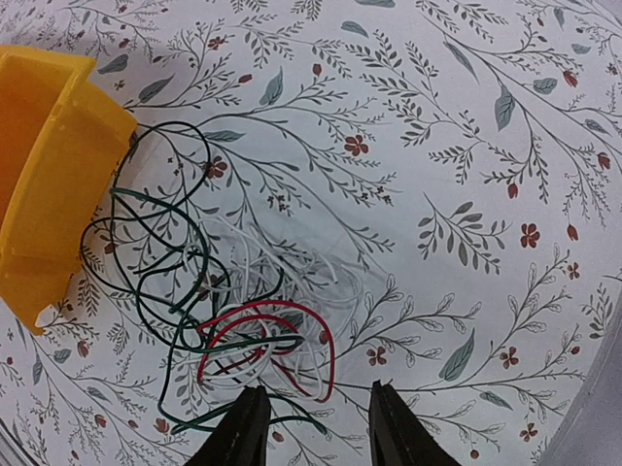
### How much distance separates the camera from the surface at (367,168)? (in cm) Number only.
19.6

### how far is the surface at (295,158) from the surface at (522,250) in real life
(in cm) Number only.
15.6

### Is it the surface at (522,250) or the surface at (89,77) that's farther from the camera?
surface at (89,77)

